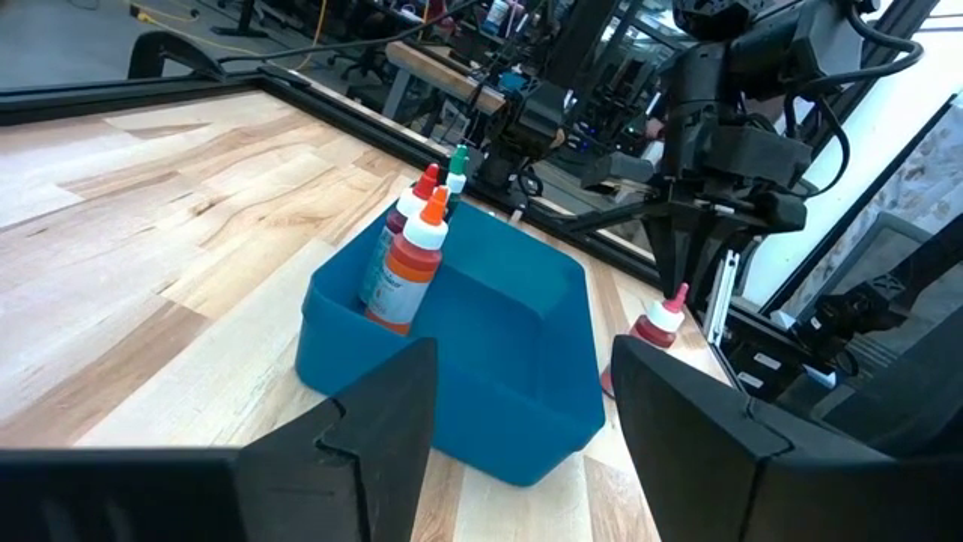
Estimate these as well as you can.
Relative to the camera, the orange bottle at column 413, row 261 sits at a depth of 322mm.
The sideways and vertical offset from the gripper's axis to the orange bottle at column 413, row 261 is 58mm left and 46mm down.
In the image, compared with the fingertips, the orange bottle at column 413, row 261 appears higher.
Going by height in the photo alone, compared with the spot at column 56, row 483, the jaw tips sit higher.
